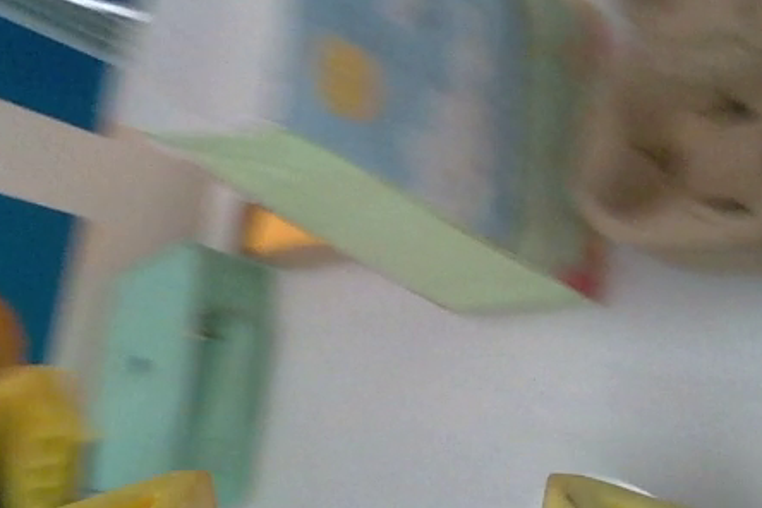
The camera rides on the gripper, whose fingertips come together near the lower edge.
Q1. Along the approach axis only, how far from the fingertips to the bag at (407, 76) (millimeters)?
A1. 206 mm

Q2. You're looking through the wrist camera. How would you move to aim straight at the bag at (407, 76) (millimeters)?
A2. 12 mm right / 18 mm up

